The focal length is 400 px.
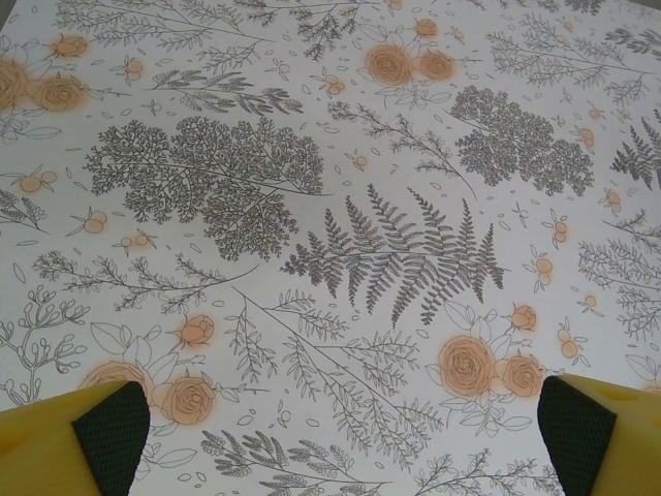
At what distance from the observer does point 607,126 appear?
34.9cm

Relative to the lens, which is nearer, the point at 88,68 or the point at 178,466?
the point at 178,466

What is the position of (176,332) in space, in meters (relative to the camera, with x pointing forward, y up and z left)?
(0.241, -0.050, 0.095)

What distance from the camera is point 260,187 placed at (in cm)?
27.7

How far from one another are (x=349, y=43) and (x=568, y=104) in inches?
7.79

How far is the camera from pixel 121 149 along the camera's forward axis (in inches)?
10.54

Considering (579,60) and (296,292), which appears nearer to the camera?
(296,292)

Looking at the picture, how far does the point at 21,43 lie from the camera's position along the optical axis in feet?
0.908

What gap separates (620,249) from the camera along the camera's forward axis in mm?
314

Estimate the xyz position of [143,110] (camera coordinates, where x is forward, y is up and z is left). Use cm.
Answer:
(27.8, 9.7, 13.3)

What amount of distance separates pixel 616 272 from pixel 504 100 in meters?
0.163

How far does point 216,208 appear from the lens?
0.877 ft

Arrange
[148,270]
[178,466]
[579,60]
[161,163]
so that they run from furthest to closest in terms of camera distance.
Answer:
1. [579,60]
2. [161,163]
3. [148,270]
4. [178,466]

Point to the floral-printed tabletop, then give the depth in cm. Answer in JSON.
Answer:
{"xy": [311, 103], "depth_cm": 30.3}

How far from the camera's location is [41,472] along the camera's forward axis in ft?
0.206

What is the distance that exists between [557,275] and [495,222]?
2.36 inches

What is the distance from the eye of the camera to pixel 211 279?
0.831ft

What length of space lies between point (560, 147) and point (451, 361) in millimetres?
205
